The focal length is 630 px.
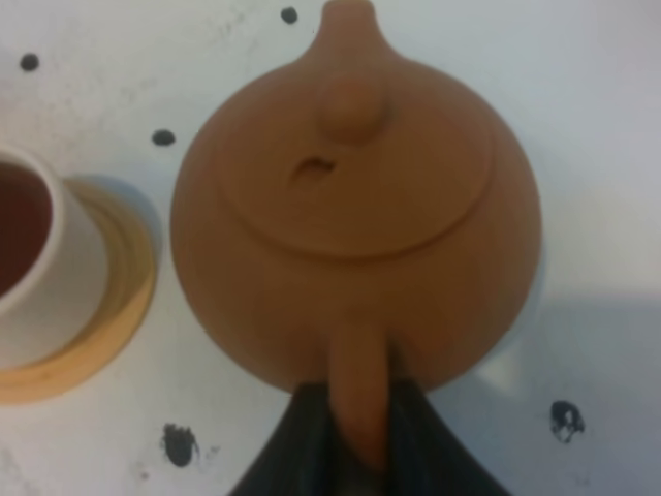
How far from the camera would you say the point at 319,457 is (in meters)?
0.092

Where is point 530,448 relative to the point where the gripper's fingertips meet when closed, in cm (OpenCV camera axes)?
(5.2, 2.6, 5.6)

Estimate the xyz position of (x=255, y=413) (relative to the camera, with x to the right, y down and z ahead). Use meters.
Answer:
(-0.022, 0.047, 0.179)

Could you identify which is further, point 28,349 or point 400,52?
point 400,52

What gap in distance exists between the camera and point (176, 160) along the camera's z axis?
0.710ft

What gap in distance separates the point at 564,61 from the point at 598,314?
10.1 centimetres

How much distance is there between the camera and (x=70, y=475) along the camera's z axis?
17.1 centimetres

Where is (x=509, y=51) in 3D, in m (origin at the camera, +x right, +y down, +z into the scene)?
(0.067, -0.075, 0.240)

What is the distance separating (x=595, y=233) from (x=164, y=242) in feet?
0.458

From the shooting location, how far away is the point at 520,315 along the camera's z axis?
0.635 feet

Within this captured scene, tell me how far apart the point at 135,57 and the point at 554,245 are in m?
0.163

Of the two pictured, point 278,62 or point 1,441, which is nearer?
point 1,441

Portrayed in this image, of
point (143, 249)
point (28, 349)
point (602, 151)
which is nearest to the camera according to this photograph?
point (28, 349)

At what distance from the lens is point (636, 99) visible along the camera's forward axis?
9.11 inches

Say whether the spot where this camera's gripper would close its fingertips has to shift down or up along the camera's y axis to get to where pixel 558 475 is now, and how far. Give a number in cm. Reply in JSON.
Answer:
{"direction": "down", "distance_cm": 3.2}

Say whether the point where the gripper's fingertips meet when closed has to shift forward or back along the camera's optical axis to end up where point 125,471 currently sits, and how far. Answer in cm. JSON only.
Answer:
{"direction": "forward", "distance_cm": 5.2}

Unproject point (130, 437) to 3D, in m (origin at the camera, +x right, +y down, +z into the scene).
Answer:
(-0.056, 0.052, 0.176)

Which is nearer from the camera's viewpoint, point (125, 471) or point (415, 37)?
point (125, 471)

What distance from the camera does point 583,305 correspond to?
19.6 centimetres

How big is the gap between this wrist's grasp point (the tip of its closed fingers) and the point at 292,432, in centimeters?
2.6

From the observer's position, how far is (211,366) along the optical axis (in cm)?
18.5

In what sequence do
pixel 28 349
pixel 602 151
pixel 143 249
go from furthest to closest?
1. pixel 602 151
2. pixel 143 249
3. pixel 28 349

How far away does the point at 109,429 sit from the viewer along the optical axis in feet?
0.581

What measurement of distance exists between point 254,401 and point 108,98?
0.401 ft

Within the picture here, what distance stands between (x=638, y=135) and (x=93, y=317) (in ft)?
0.628

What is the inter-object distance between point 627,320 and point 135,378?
0.148 metres

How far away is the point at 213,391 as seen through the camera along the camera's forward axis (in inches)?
7.17
